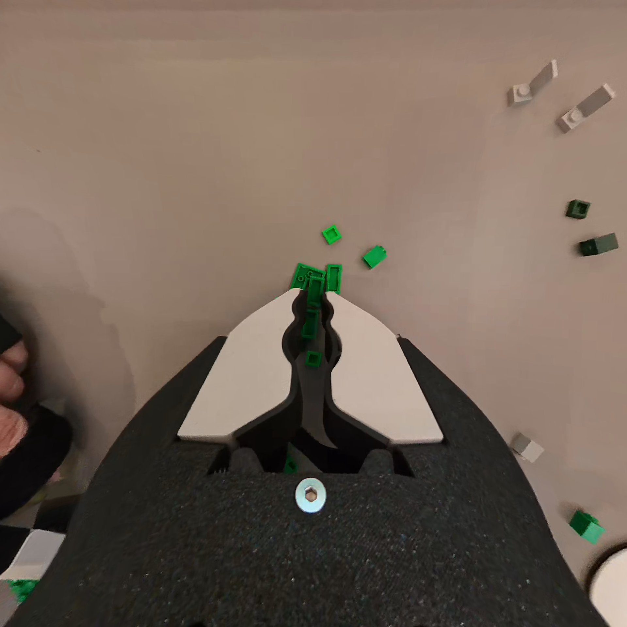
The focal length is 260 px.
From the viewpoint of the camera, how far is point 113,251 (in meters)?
0.152

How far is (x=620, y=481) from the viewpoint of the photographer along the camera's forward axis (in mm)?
144

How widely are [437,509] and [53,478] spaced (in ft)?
0.665

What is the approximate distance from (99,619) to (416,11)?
0.772 feet

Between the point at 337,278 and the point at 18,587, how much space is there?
0.246m

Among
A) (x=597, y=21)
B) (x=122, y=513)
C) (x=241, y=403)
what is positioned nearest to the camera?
(x=122, y=513)

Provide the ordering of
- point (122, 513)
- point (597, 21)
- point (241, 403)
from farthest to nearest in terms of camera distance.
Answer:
1. point (597, 21)
2. point (241, 403)
3. point (122, 513)

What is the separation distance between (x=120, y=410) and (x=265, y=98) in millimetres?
197

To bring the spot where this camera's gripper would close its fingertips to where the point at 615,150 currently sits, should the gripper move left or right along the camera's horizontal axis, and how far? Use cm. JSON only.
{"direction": "right", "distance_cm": 15.3}

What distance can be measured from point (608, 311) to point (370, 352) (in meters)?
0.146

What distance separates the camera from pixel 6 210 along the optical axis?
0.154 meters

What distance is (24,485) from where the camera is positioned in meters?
0.121

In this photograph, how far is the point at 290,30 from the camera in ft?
0.456

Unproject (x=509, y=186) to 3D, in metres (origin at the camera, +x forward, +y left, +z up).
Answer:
(0.138, -0.103, 0.067)

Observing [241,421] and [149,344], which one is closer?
[241,421]

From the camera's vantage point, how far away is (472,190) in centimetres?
13.9

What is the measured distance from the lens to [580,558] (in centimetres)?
14.7

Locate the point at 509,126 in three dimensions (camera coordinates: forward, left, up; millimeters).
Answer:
(136, -101, 97)

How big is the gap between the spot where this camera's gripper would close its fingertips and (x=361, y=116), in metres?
0.099

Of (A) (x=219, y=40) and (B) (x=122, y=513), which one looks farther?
(A) (x=219, y=40)

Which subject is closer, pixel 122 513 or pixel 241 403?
pixel 122 513

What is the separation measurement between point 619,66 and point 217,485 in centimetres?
24.5

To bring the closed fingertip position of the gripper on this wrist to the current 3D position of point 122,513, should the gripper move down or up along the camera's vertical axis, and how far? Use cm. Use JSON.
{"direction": "down", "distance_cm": 4.8}

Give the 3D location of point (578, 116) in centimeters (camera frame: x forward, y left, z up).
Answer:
(12.9, -13.0, 9.6)

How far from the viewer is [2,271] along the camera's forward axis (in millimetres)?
156

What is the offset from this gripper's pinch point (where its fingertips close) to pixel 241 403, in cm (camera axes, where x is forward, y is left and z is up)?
(-7.2, 2.0, -3.4)

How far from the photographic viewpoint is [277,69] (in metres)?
0.141
